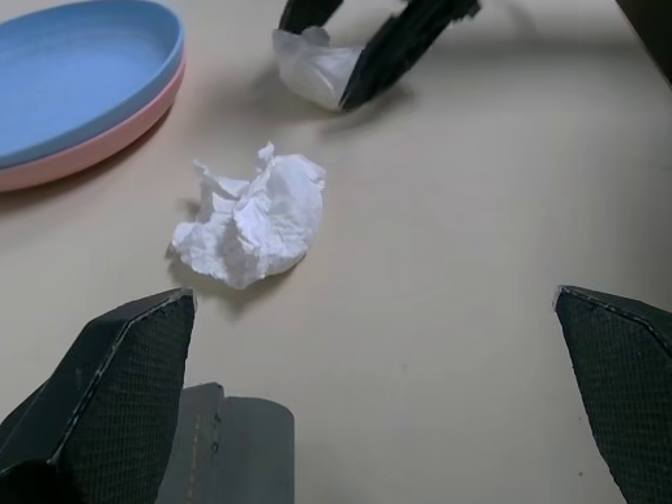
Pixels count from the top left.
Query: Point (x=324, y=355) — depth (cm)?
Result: Around 18.8 cm.
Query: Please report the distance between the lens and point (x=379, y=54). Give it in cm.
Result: Roughly 26.7 cm from the viewpoint.
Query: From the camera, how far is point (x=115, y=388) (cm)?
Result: It's 6.6 cm away.
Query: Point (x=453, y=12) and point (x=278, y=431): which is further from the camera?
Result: Point (x=453, y=12), it's more distant.
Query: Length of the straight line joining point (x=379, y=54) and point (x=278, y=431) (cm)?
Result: Estimated: 19.9 cm.
